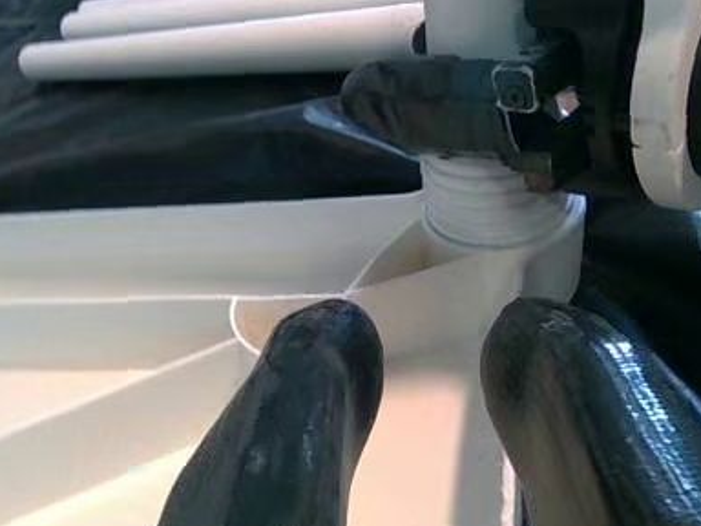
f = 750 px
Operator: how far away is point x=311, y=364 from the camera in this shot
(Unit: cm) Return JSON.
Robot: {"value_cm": 8.1}
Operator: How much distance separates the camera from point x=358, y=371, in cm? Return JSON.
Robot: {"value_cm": 9.0}
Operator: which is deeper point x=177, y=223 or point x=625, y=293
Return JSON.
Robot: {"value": "point x=177, y=223"}
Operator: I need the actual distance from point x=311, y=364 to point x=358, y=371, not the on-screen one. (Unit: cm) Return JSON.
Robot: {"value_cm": 1.1}
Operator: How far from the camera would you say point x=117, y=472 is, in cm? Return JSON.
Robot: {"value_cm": 21.8}
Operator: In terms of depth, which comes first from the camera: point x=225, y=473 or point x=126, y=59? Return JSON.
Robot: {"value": "point x=225, y=473"}
